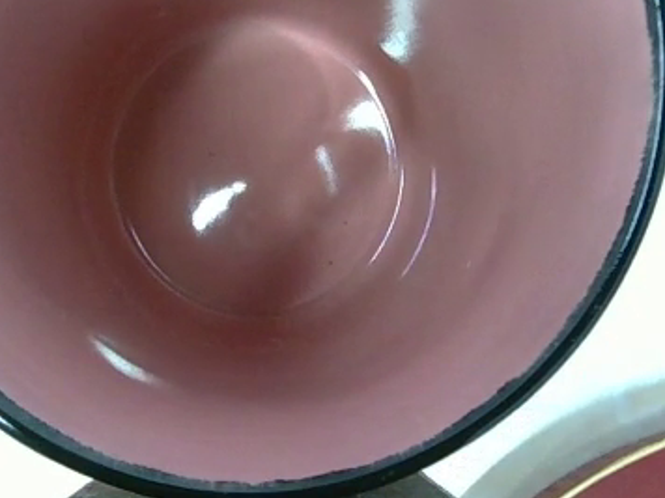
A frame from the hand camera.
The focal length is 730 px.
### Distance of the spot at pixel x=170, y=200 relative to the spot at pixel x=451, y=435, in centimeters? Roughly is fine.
8 centimeters

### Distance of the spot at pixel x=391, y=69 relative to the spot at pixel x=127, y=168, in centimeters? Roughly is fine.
5 centimeters

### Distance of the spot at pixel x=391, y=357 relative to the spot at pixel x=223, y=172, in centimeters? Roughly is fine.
5 centimeters

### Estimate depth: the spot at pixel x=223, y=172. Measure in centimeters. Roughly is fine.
13 centimeters

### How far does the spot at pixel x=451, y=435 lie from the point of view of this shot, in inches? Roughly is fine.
3 inches

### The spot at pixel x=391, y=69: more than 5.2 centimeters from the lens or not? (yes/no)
Yes

